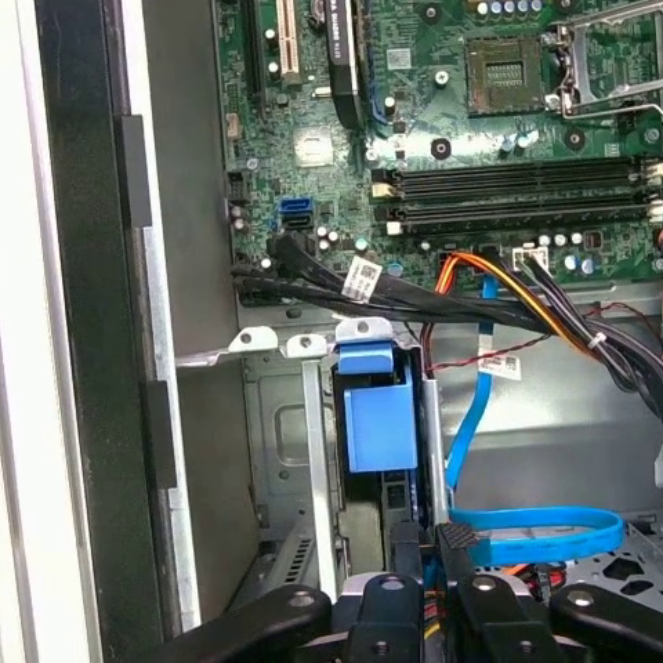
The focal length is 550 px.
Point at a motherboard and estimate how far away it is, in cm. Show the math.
Location: (401, 134)
Edge pixels: (224, 143), (662, 143)
Apparent size = 662 − 224 = 438 px
Actual size ≈ 24.5 cm
Distance = focal length × actual size / apparent size = 550 × 24.5 / 438 = 30.8 cm
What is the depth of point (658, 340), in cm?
31.5
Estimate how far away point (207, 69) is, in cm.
28.7
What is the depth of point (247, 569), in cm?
29.0
